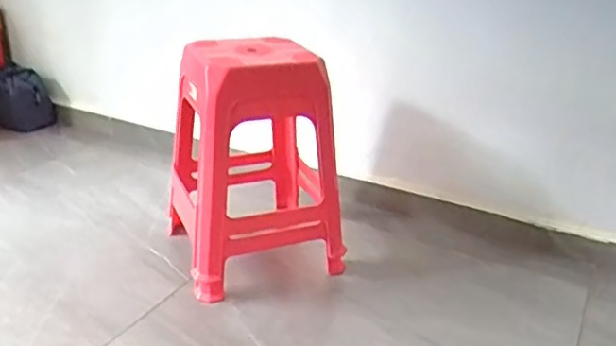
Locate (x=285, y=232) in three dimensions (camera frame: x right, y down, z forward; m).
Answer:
(-0.050, 0.133, 1.353)

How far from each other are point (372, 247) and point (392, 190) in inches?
8.16

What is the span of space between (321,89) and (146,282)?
1.974ft

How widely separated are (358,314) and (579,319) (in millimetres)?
540

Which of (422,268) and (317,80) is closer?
(317,80)

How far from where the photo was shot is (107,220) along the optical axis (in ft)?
5.473

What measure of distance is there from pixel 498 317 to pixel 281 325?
0.481 meters

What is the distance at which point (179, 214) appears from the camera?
153.2cm

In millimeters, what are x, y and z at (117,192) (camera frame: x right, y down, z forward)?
(-582, 59, 1837)

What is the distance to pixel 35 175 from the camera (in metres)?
1.963

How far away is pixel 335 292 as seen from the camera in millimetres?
1372

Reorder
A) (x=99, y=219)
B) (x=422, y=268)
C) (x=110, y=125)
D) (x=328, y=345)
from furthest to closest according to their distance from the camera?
(x=110, y=125), (x=99, y=219), (x=422, y=268), (x=328, y=345)

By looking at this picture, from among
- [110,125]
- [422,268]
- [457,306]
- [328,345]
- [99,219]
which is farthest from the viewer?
[110,125]

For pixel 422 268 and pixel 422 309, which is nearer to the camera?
pixel 422 309

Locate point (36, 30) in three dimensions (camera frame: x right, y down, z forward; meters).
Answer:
(-1.078, -0.564, 2.385)

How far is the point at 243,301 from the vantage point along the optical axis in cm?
134.3

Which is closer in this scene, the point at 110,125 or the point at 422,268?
the point at 422,268

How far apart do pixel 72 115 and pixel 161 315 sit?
1.349 metres

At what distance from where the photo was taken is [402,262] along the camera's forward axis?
5.133 ft

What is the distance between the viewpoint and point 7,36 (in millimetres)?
2500

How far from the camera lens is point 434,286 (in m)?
1.432

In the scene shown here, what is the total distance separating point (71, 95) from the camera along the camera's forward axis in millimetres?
2475

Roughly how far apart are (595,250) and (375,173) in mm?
665
